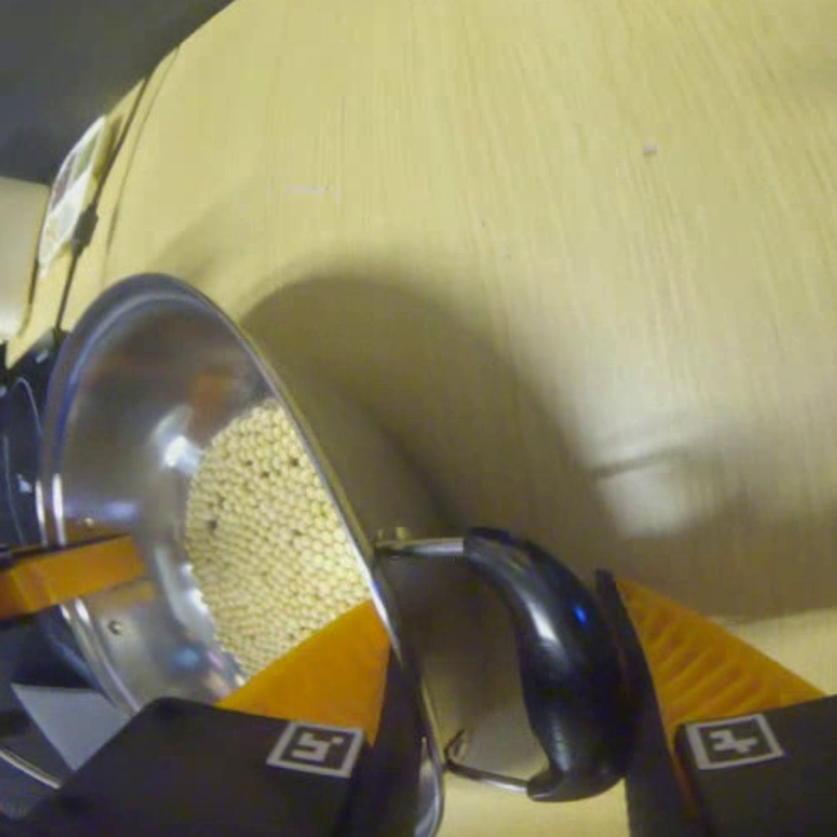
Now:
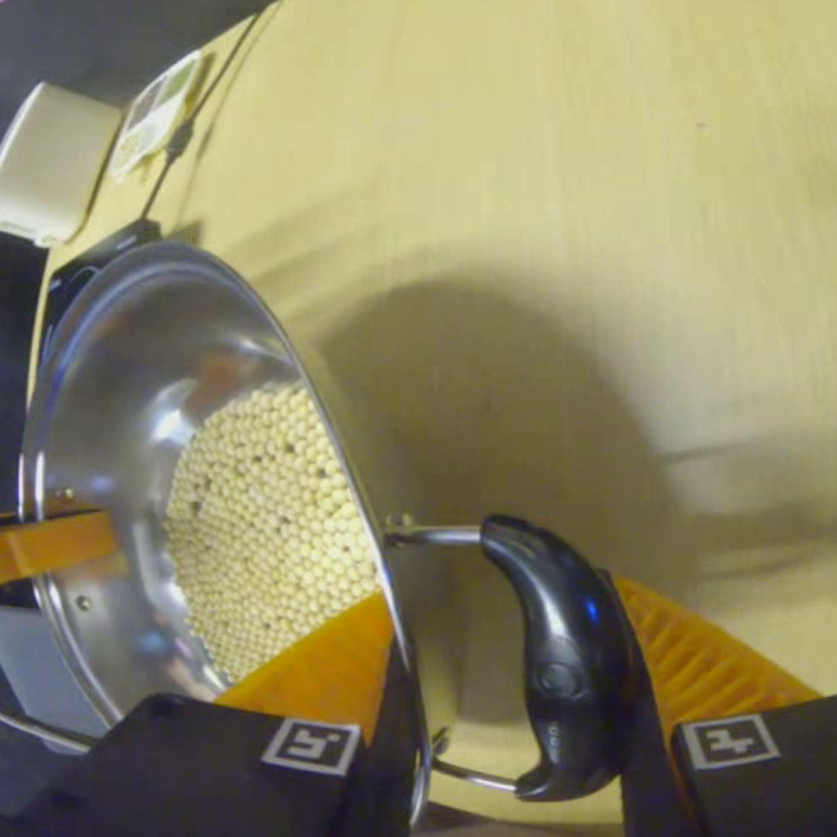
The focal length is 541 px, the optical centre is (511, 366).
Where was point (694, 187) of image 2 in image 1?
[651, 240]
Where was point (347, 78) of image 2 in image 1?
[233, 134]
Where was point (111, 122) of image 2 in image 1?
[38, 201]
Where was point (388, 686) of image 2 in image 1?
on the gripper
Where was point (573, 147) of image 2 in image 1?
[481, 197]
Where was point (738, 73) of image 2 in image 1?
[692, 60]
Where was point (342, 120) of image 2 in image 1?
[229, 187]
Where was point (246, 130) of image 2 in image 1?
[147, 206]
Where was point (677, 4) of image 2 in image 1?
out of view
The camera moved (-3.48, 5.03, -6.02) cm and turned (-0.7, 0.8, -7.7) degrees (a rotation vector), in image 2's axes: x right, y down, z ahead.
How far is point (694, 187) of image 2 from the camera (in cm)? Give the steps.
Same point in image 1: (651, 240)
Lens distortion: too large to triangulate
Estimated depth ~ 22.1 cm
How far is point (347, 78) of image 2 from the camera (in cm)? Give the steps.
Same point in image 1: (233, 134)
Lens distortion: too large to triangulate
Estimated depth ~ 34.1 cm
